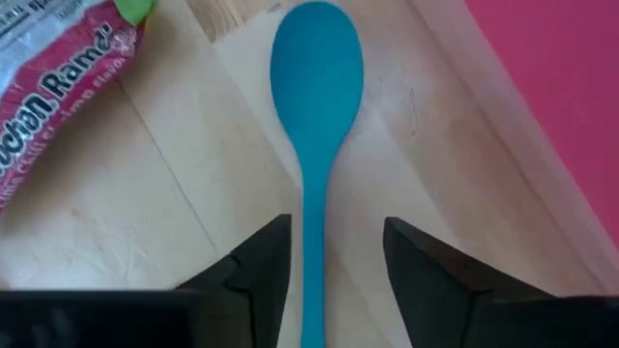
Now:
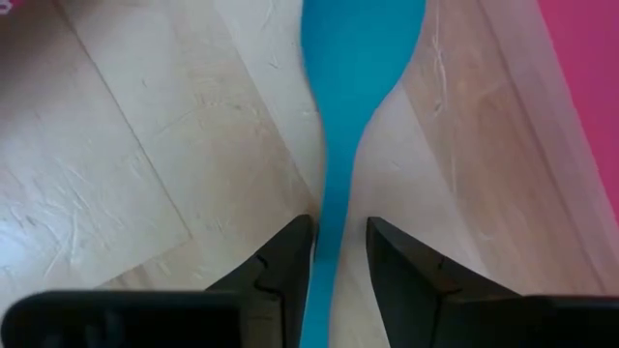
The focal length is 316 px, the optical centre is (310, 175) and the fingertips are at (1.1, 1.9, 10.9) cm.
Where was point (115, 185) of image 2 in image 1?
[160, 215]
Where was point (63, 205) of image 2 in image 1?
[122, 235]
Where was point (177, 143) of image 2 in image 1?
[205, 178]
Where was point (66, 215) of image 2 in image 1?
[124, 242]
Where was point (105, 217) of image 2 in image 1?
[153, 242]
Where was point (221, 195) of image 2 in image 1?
[240, 218]
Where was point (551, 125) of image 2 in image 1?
[519, 138]
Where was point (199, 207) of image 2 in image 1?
[225, 228]
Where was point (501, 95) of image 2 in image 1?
[469, 117]
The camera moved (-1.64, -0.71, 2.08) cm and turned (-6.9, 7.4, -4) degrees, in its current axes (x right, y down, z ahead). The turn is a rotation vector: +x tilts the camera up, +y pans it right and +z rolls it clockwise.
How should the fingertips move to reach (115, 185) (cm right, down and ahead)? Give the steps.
Match in image 1: (160, 215)
Lens distortion: small
With the camera's turn undone = (160, 215) rotated by (6.9, -7.4, 4) degrees = (106, 166)
Parallax in y = 166 − 185 = -19 px
Pixels from centre = 166 − 175 = -9 px
Depth = (focal length × move down − pixels from centre × move ahead) / parallax = (316 × (-0.71) − (-9) × 2.08) / (-19) = (-224.36 − (-18.72)) / (-19) = -205.64 / (-19) = 10.8 cm
Right of the camera = (x − centre x) × depth / focal length = (115 − 310) × 10.8 / 316 = -6.7 cm
Down from the camera = (y − centre y) × depth / focal length = (185 − 175) × 10.8 / 316 = 0.3 cm
Offset = (right, down, depth) − fingertips = (-6.7, 0.3, 10.8) − (1.1, 1.9, 10.9) = (-7.8, -1.6, -0.1) cm
Would closing now pinch that exact spot? no
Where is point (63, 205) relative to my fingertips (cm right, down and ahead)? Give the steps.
Match in image 1: (122, 235)
Lens distortion: small
With the camera's turn undone = (122, 235) rotated by (6.9, -7.4, 4) degrees = (62, 184)
Parallax in y = 184 − 205 = -21 px
Pixels from centre = 184 − 175 = 9 px
Depth = (focal length × move down − pixels from centre × move ahead) / parallax = (316 × (-0.71) − 9 × 2.08) / (-21) = (-224.36 − 18.72) / (-21) = -243.08 / (-21) = 11.6 cm
Right of the camera = (x − centre x) × depth / focal length = (63 − 310) × 11.6 / 316 = -9.1 cm
Down from the camera = (y − centre y) × depth / focal length = (205 − 175) × 11.6 / 316 = 1.1 cm
Offset = (right, down, depth) − fingertips = (-9.1, 1.1, 11.6) − (1.1, 1.9, 10.9) = (-10.2, -0.8, 0.7) cm
Would closing now pinch that exact spot? no
